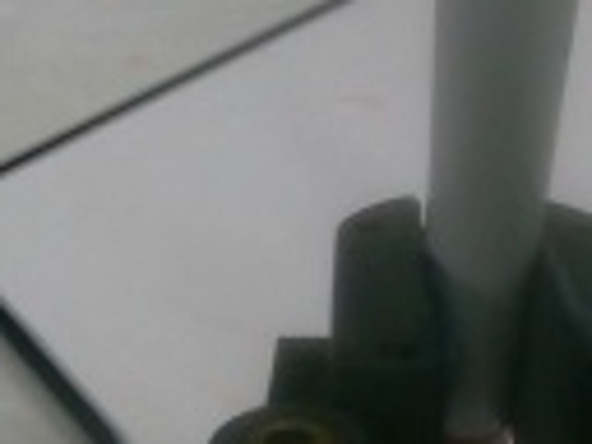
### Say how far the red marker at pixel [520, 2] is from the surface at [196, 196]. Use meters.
About 0.123m apart.

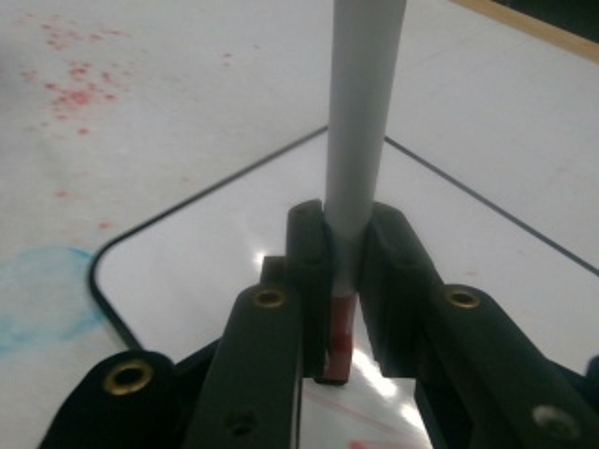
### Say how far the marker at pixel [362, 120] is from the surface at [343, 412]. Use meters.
About 0.095m apart.

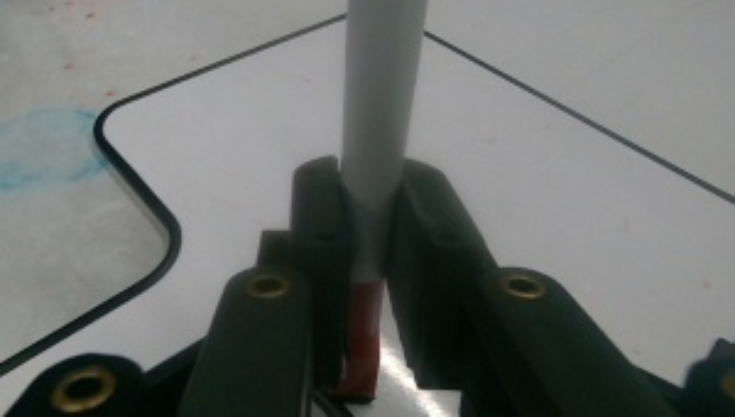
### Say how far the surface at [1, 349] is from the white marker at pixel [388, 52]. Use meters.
About 0.129m apart.

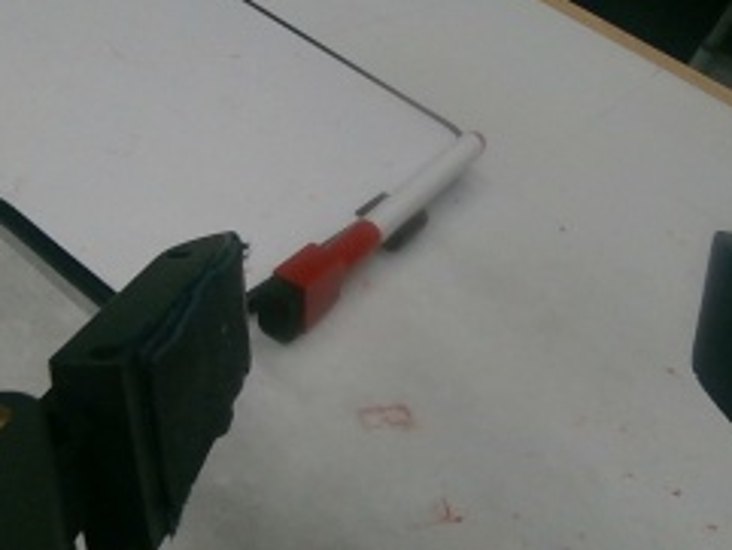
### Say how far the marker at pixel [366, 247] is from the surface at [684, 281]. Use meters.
About 0.133m apart.

